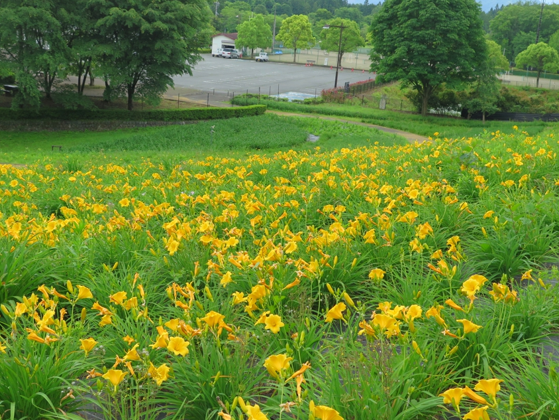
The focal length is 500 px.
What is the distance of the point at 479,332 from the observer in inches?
107

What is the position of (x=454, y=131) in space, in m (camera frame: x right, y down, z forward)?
(10.92, -4.89, 31.82)

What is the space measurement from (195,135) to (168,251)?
24.5 m

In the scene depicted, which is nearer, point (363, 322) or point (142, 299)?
point (363, 322)

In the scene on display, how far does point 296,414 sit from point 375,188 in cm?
340

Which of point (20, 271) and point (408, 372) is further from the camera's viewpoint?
point (20, 271)

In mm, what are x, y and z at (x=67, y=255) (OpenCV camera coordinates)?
(-1606, 341, 3752)

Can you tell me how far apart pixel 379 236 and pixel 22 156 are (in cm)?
1613

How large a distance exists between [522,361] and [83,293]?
228 centimetres

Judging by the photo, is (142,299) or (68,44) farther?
(68,44)

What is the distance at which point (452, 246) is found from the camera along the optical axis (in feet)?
11.0

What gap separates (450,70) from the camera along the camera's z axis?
3897cm

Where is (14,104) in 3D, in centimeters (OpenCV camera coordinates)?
(-1492, -593, 2759)

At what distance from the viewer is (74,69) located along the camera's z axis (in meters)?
30.6

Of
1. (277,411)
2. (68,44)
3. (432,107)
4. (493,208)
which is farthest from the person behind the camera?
(432,107)

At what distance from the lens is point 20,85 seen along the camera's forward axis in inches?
1017

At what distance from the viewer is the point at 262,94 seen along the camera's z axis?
4961 centimetres

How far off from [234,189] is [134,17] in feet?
83.2

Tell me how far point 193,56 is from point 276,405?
33.4 m

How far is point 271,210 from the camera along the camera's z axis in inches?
178

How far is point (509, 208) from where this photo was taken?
456 centimetres

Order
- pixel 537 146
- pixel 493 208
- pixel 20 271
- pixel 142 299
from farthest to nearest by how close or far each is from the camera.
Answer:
pixel 537 146 > pixel 493 208 > pixel 20 271 > pixel 142 299

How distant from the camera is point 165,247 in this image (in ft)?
11.7
